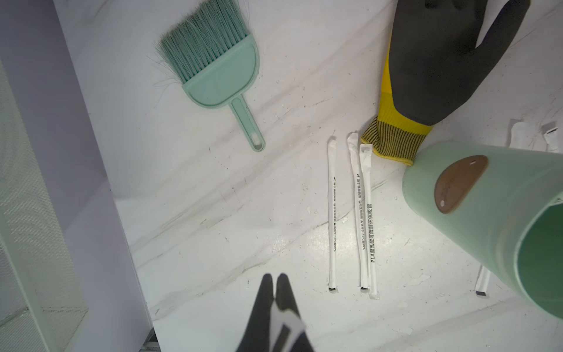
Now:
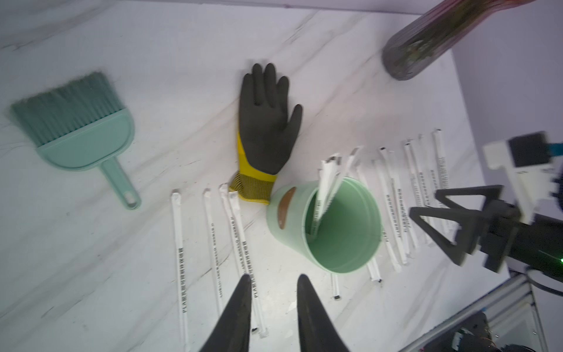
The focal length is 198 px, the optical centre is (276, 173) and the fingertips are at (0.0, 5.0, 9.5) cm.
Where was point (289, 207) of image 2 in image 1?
[472, 188]
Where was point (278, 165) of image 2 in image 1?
[444, 111]
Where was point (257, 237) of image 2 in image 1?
[386, 201]
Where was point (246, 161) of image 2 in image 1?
[392, 103]
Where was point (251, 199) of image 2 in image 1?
[388, 156]
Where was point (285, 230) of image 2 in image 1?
[449, 214]
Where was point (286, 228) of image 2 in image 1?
[452, 213]
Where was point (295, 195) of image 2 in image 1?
[486, 172]
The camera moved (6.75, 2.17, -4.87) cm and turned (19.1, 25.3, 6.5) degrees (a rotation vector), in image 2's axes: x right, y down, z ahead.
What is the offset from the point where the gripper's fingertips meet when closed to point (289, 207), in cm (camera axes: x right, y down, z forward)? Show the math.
Same point in image 1: (472, 188)
Lens distortion: small
With the camera's turn undone = (472, 188) rotated by (-19.1, -25.3, -6.5) degrees = (355, 232)
Shift in x = 355 - 289 = 66 px
Pixels from centre = 355 - 276 = 79 px
Depth = (focal length · move right - pixels from centre · move ahead) / shift = (198 · 6.75 - 79 · (-4.87)) / 66 = (1336.5 - (-384.73)) / 66 = 1721.23 / 66 = 26.1 cm
Right of the camera ≈ 1.7 cm
Down from the camera ≈ 4.2 cm
From the fingertips = (right, down, depth) - fingertips = (1.7, 4.2, 26.1) - (0.0, 5.0, 9.5) = (1.7, -0.8, 16.6) cm
Between the fingers? no
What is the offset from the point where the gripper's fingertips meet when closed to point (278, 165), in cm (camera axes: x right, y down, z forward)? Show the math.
Same point in image 1: (444, 111)
Lens distortion: small
With the camera's turn undone = (444, 111) rotated by (-19.1, -25.3, -6.5) degrees = (322, 175)
Shift in x = 322 - 278 = 44 px
Pixels from centre = 322 - 276 = 46 px
Depth = (focal length · move right - pixels from centre · move ahead) / shift = (198 · 6.75 - 46 · (-4.87)) / 44 = (1336.5 - (-224.02)) / 44 = 1560.52 / 44 = 35.5 cm
Right of the camera = (x - centre x) · depth / focal length = (278 - 276) · 35.5 / 198 = 0.4 cm
Down from the camera = (y - centre y) · depth / focal length = (165 - 173) · 35.5 / 198 = -1.4 cm
From the fingertips = (right, down, depth) - fingertips = (0.4, -1.4, 35.5) - (0.0, 5.0, 9.5) = (0.4, -6.4, 26.0) cm
Between the fingers? no
